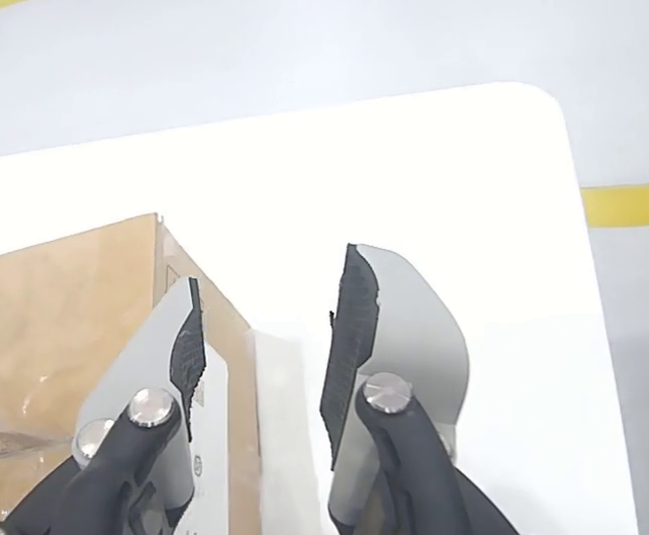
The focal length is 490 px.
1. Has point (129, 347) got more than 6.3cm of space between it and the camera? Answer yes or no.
Yes.
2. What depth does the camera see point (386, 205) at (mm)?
425mm.
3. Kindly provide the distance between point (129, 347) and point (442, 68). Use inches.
55.3in.
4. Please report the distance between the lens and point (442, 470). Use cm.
7.5cm.
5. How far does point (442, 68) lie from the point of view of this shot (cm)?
134.2cm.
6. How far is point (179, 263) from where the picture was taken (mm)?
266mm.
